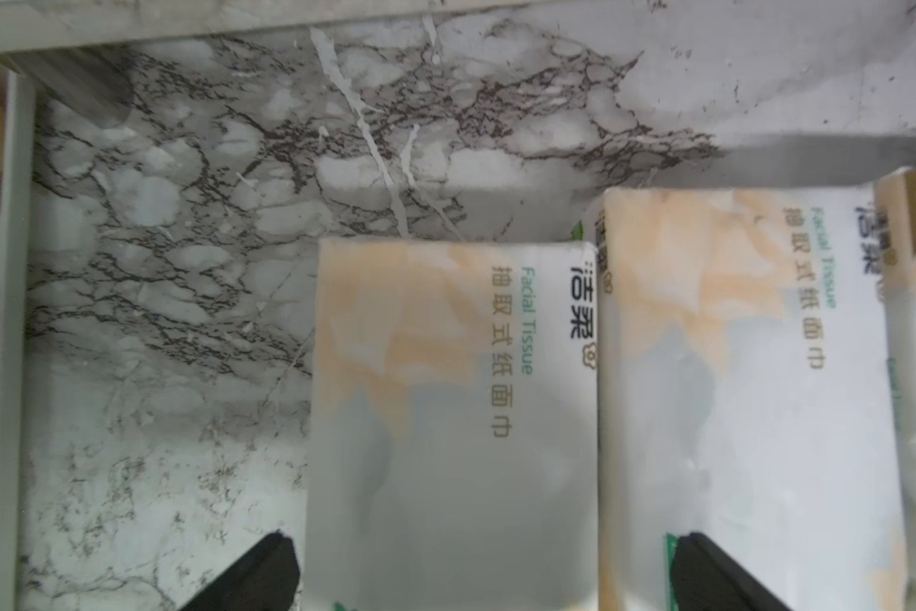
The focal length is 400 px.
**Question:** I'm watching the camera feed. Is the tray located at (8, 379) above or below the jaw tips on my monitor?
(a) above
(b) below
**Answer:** a

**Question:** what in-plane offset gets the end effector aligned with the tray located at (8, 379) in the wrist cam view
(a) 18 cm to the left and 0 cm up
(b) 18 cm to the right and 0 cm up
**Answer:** a

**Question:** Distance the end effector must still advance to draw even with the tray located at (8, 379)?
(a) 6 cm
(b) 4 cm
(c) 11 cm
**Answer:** a

